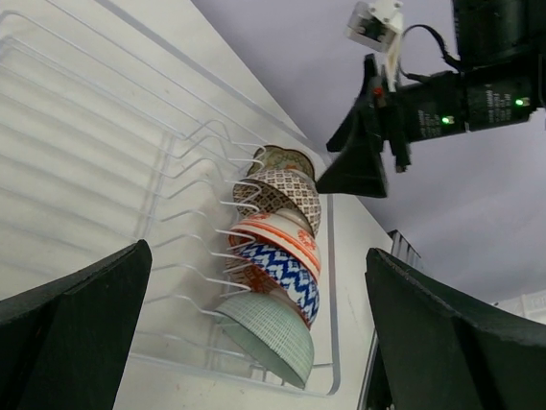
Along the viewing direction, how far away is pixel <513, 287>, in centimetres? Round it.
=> Around 80 centimetres.
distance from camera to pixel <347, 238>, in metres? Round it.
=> About 0.68 metres.
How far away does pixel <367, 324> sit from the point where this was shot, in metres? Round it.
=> Maybe 0.62 metres.
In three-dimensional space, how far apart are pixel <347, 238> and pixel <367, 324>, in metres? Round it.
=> It's about 0.15 metres.
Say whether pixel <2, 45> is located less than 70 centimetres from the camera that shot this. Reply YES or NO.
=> YES
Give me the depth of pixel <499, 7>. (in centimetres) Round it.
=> It's 28 centimetres away.
